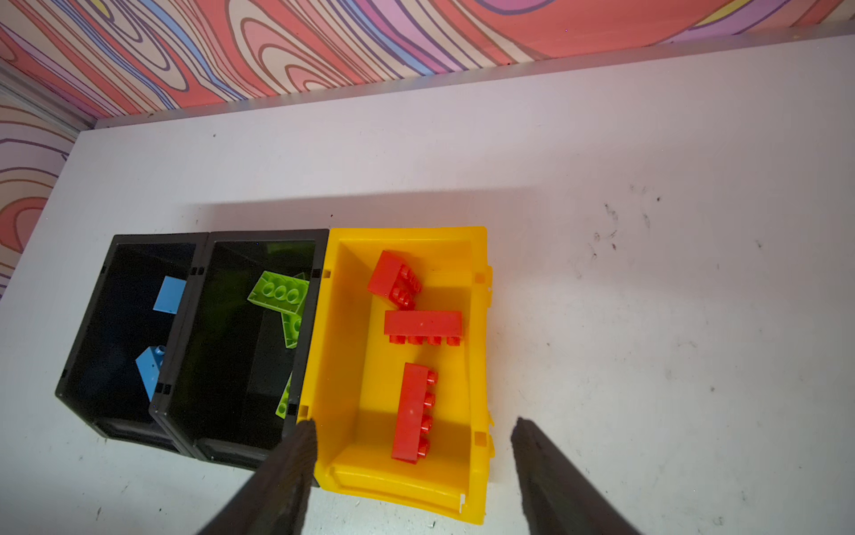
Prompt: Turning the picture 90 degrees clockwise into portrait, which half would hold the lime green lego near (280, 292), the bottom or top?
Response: top

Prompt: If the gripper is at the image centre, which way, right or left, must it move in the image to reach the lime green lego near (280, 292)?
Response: left

